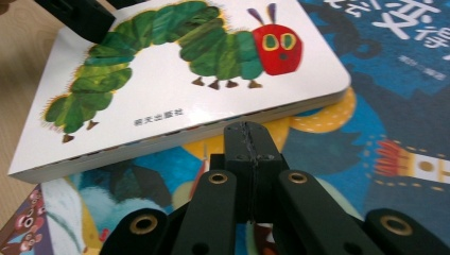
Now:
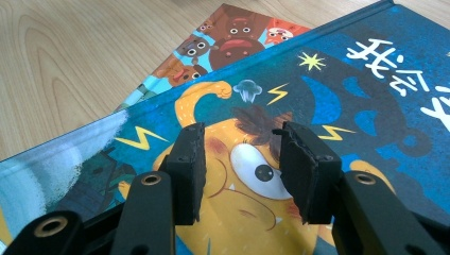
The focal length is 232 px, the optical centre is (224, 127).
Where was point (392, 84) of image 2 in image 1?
[347, 10]
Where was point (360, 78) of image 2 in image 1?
[320, 11]
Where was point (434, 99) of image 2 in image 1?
[384, 14]
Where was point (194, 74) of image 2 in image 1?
hidden
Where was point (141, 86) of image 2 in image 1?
hidden
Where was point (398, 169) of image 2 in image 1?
[353, 70]
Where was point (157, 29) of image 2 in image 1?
hidden
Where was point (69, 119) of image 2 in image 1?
hidden
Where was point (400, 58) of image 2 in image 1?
out of view
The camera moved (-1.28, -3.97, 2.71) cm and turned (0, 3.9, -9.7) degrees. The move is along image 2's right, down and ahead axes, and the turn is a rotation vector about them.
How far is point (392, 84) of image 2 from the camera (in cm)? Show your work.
Match in image 1: (347, 10)
Lens distortion: small
Corrected for the turn = (347, 10) rotated by (0, -3.9, 9.7) degrees = (345, 34)
Disparity in y = 34 - 84 = -50 px
Pixels from centre = 34 - 127 = -93 px
Depth = (focal length * move down - pixels from centre * move ahead) / disparity = (232 * (-3.97) - (-93) * 2.71) / (-50) = (-921.04 - (-252.03)) / (-50) = -669.01 / (-50) = 13.4 cm
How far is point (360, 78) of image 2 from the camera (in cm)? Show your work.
Match in image 1: (320, 11)
Lens distortion: small
Corrected for the turn = (320, 11) rotated by (0, -3.9, 9.7) degrees = (320, 30)
Disparity in y = 30 - 78 = -48 px
Pixels from centre = 30 - 127 = -97 px
Depth = (focal length * move down - pixels from centre * move ahead) / disparity = (232 * (-3.97) - (-97) * 2.71) / (-48) = (-921.04 - (-262.87)) / (-48) = -658.17 / (-48) = 13.7 cm
